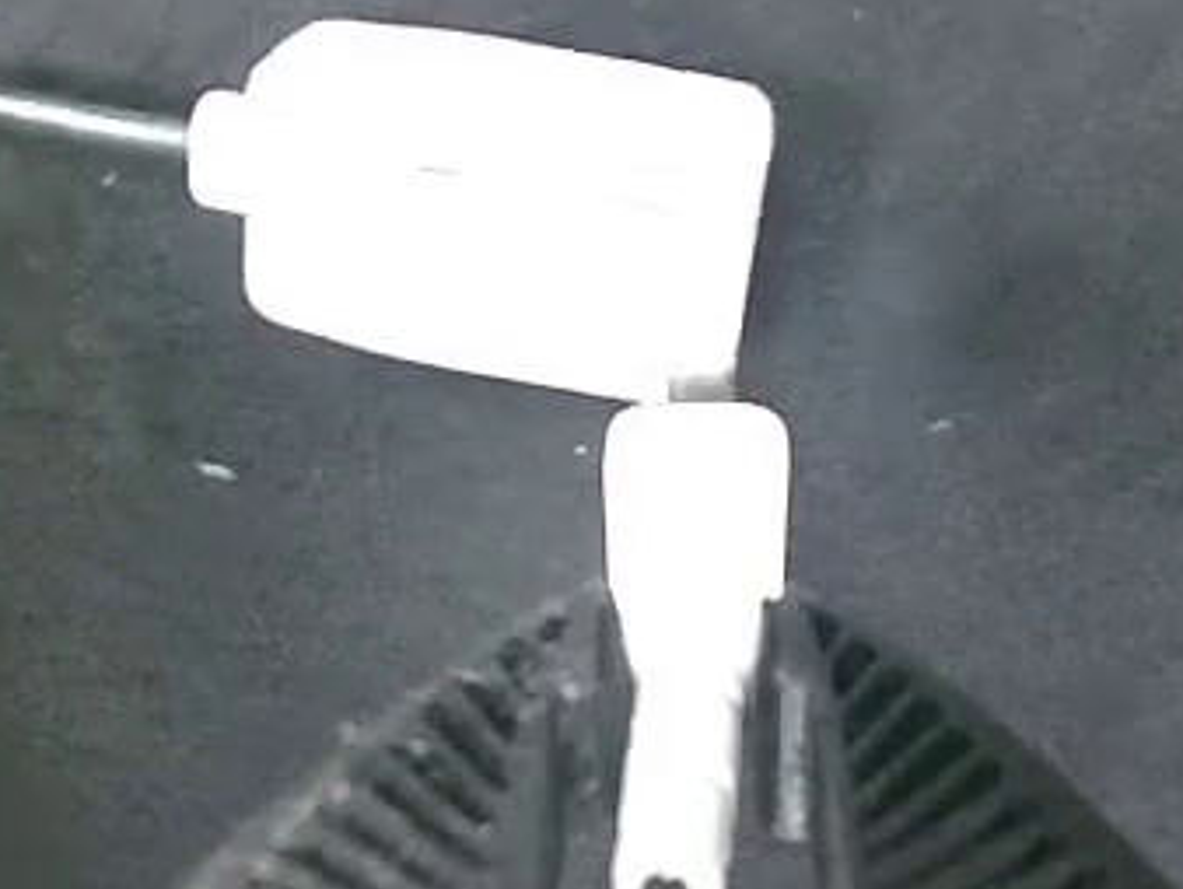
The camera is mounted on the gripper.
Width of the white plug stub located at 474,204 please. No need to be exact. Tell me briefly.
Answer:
Maybe 3 centimeters.
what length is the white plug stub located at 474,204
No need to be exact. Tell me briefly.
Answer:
My estimate is 6 centimeters.
